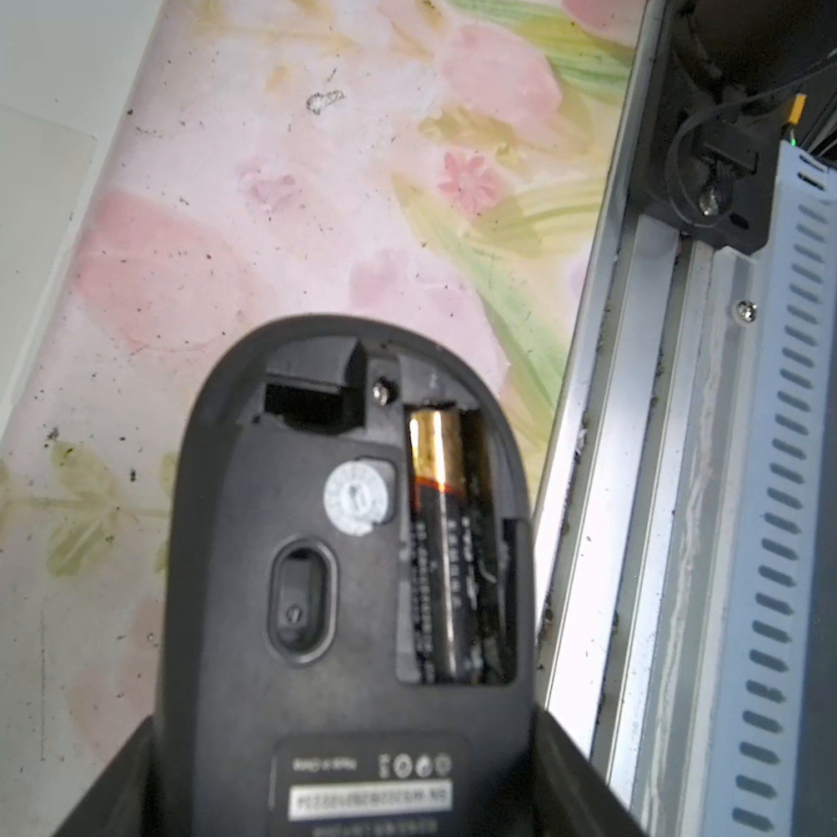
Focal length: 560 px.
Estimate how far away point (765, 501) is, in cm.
24.5
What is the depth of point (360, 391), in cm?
9.1
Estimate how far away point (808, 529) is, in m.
0.247
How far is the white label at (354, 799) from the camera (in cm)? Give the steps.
Real size: about 2.3 cm
Edges: (287, 804), (451, 793)
Apparent size = sqrt((451 - 287)^2 + (804 - 793)^2) = 164 px
Distance = focal length * real size / apparent size = 560 * 2.3 / 164 = 7.9 cm
